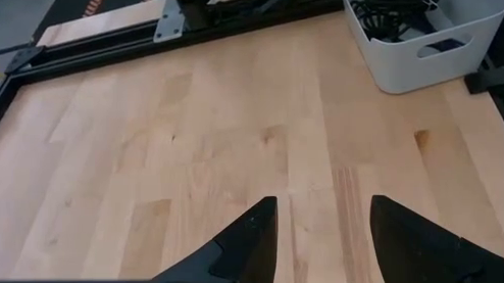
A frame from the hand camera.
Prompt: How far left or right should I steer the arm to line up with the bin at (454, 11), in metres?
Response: Roughly 0.192 metres right for the bin at (454, 11).

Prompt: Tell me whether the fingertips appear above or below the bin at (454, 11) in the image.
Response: In the image, the fingertips are below the bin at (454, 11).

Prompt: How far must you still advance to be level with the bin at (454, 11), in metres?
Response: Something like 0.356 metres.

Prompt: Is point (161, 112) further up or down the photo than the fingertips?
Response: In the photo, point (161, 112) appears further up.

